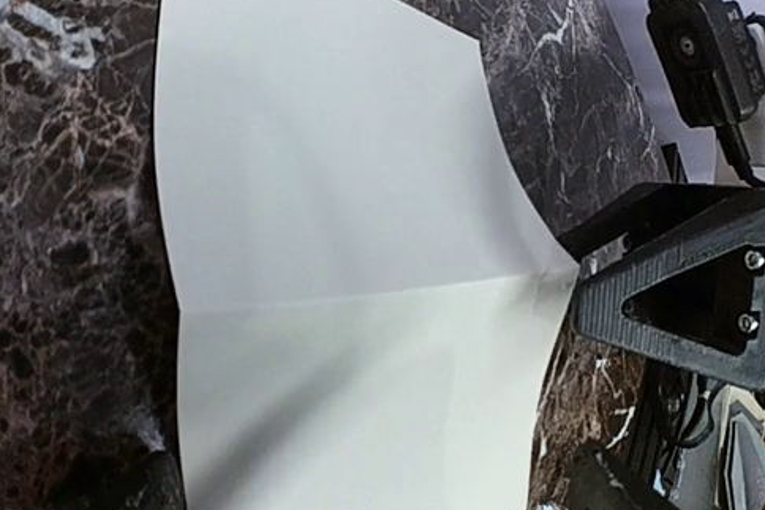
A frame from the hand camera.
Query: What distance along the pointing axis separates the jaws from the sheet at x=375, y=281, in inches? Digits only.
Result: 2.4
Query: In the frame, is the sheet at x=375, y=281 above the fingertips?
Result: yes
